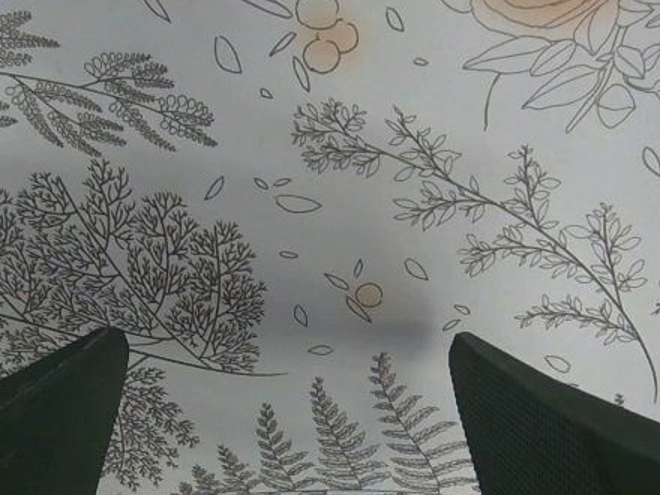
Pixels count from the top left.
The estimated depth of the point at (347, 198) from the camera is 0.149 m.
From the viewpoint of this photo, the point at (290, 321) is 0.161 m away.
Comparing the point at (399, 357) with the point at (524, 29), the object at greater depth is the point at (399, 357).
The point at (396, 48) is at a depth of 0.136 m.
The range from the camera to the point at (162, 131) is 0.141 m.
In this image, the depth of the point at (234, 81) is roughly 0.137 m.
